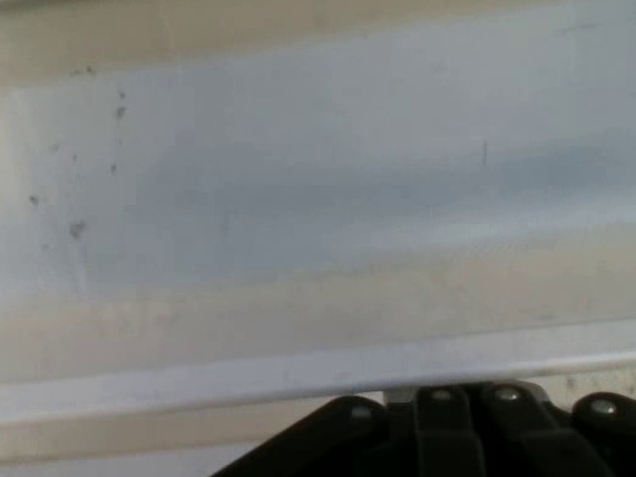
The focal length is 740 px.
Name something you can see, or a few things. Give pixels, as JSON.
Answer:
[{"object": "black linkage", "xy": [447, 465]}]

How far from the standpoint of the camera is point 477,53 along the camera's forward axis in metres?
0.324

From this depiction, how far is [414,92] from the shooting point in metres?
0.323

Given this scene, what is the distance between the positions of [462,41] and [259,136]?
0.323 feet

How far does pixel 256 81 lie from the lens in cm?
33.8

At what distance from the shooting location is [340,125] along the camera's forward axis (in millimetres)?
324

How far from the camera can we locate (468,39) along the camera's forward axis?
0.326 meters

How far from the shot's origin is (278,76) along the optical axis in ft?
1.105

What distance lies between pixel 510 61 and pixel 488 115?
2.6 cm

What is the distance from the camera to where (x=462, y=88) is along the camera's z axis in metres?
0.320

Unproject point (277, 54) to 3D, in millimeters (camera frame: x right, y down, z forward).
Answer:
(-18, -84, 340)

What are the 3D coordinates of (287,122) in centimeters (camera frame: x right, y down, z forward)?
(-1.4, -5.2, 32.9)

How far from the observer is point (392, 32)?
334 mm
